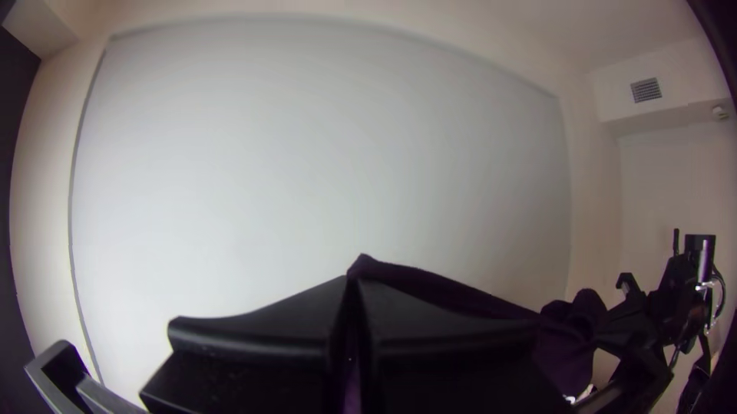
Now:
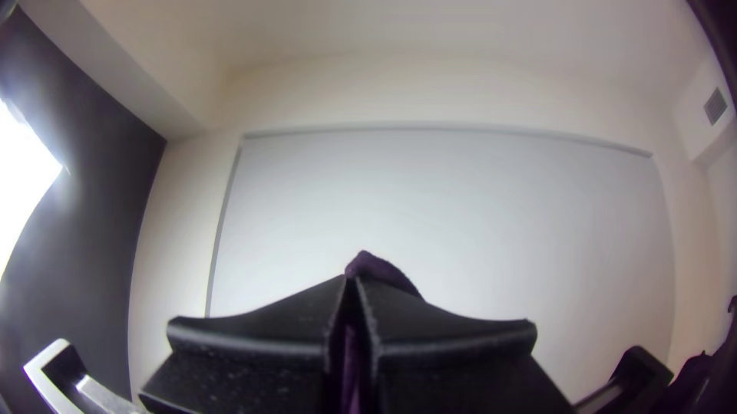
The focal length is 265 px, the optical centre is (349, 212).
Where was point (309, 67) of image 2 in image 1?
out of view
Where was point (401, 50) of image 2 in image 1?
out of view
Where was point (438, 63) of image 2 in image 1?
out of view
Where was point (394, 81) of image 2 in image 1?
out of view
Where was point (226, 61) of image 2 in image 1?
out of view
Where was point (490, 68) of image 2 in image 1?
out of view
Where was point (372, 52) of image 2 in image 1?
out of view
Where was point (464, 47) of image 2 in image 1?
out of view
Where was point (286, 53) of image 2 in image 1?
out of view
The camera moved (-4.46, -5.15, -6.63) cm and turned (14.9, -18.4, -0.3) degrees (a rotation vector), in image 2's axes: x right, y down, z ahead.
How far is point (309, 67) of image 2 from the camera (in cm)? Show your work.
Match in image 1: out of view, so can't triangulate
Depth ≈ 100.4 cm
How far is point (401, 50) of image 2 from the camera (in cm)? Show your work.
Match in image 1: out of view, so can't triangulate
Depth ≈ 89.2 cm
